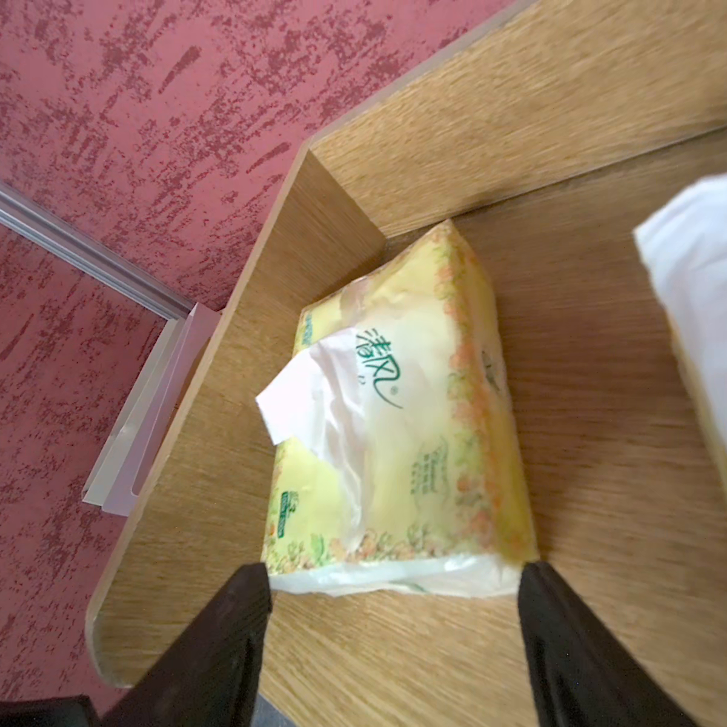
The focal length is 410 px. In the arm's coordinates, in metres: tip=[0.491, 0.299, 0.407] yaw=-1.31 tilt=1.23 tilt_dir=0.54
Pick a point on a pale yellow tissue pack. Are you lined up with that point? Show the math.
Pale yellow tissue pack: at (408, 516)
Where the gripper would land if lowered straight down: (515, 626)
Offset right in the image ~ -0.009 m
Offset up in the image ~ 0.024 m
Image right, in the arm's axes = (cos(yaw), sin(yaw)) = (cos(-1.31), sin(-1.31)) = (0.258, -0.966)
Image up, in the arm's axes = (-sin(yaw), cos(yaw)) = (0.966, 0.258)
Move = offset right * image right + offset up * image up = -0.009 * (0.258, -0.966) + 0.024 * (0.966, 0.258) = (0.021, 0.015) m
New position = tip + move = (0.491, 0.299) + (0.021, 0.015) = (0.512, 0.314) m
Length of the move = sqrt(0.021**2 + 0.015**2) = 0.026 m
Lined up (within 0.02 m)? 0.026 >= 0.02, so no
